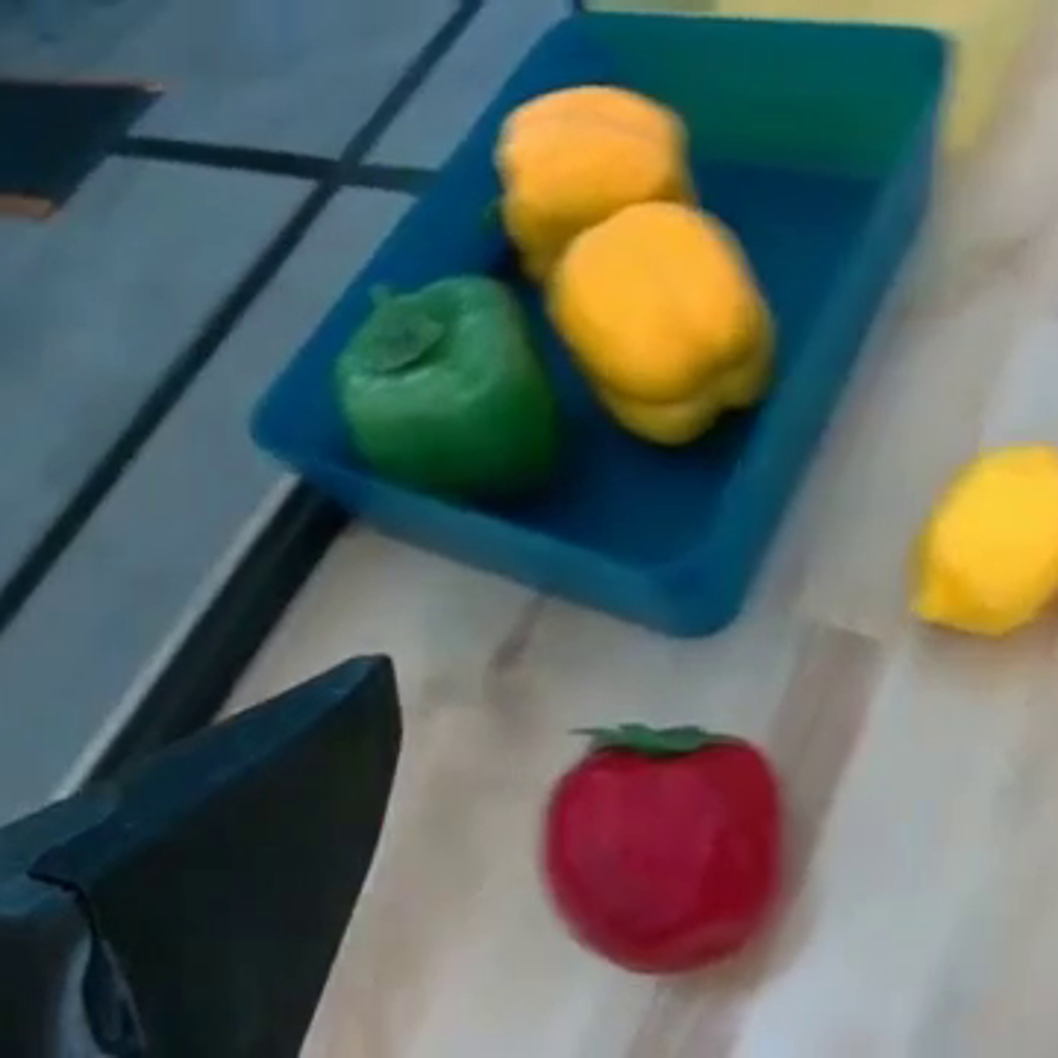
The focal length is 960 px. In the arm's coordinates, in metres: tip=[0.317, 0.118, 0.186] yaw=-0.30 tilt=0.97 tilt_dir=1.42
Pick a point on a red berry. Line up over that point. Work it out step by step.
Red berry: at (662, 847)
Spot straight below the gripper: (855, 992)
Error right in the picture ≈ -0.040 m
Error up in the picture ≈ 0.025 m
Picture right, in the arm's axes = (cos(yaw), sin(yaw)) = (cos(-0.30), sin(-0.30)) = (0.955, -0.296)
Picture up, in the arm's axes = (-sin(yaw), cos(yaw)) = (0.296, 0.955)
Move = error right * picture right + error up * picture up = -0.040 * (0.955, -0.296) + 0.025 * (0.296, 0.955) = (-0.031, 0.036) m
New position = tip + move = (0.317, 0.118) + (-0.031, 0.036) = (0.286, 0.154) m
Distance to move = sqrt((-0.031)^2 + 0.036^2) = 0.048 m
Lined up before moving (within 0.02 m)? 0.048 >= 0.02, so no
